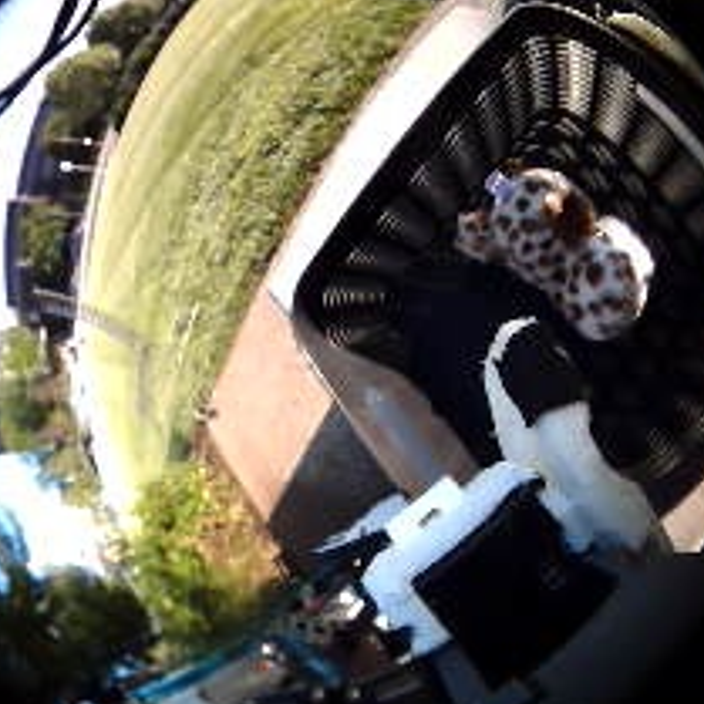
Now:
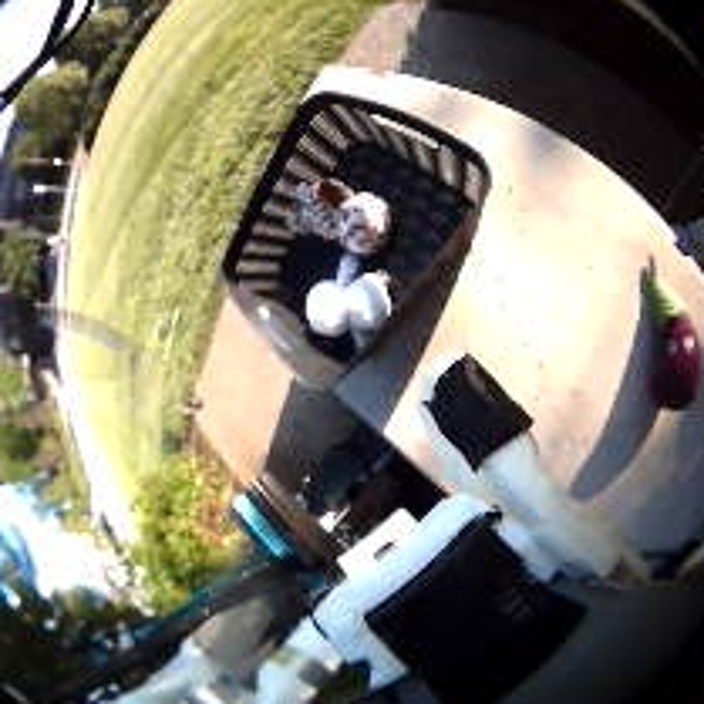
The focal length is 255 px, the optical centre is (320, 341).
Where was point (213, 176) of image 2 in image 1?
[248, 156]
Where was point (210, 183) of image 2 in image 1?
[244, 164]
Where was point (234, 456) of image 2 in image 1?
[248, 475]
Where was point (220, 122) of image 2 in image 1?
[261, 97]
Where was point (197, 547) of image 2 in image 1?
[200, 567]
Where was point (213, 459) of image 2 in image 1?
[224, 473]
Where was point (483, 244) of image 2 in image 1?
out of view
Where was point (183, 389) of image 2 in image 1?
[197, 392]
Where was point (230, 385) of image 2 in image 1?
[252, 399]
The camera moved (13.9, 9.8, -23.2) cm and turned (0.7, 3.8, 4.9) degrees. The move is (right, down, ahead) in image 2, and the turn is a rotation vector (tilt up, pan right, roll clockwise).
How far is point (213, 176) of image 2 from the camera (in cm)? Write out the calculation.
Match in image 1: (248, 156)
Lens distortion: too large to triangulate
Estimated depth ≈ 142.2 cm
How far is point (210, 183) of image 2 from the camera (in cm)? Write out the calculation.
Match in image 1: (244, 164)
Lens distortion: too large to triangulate
Estimated depth ≈ 145.1 cm
